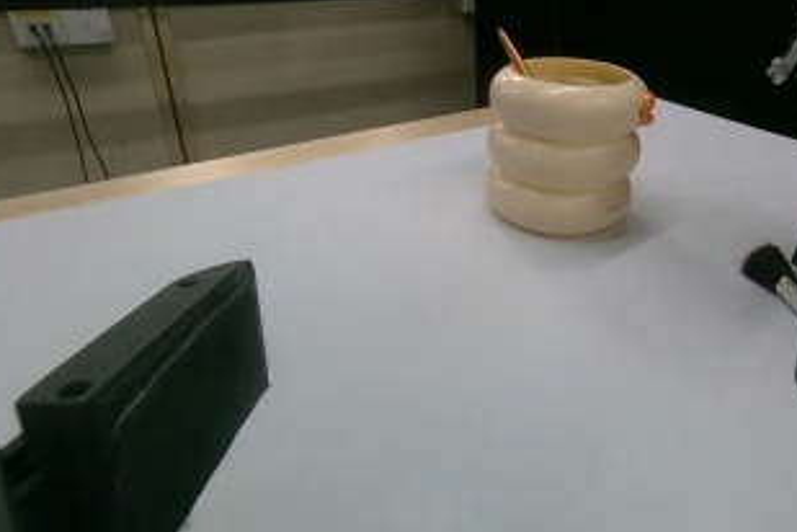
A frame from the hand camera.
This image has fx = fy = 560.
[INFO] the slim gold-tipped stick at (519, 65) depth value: 36.6 centimetres
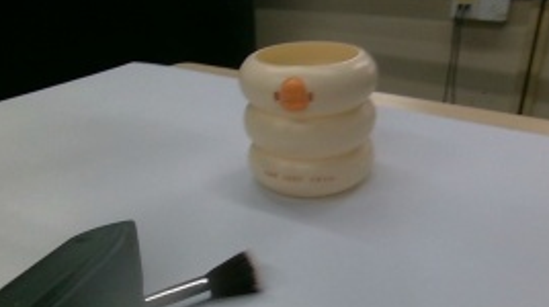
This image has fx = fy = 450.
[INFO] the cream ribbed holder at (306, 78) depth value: 29.3 centimetres
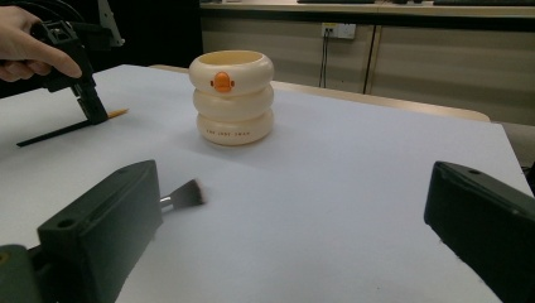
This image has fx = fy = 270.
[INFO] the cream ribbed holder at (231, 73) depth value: 29.4 centimetres
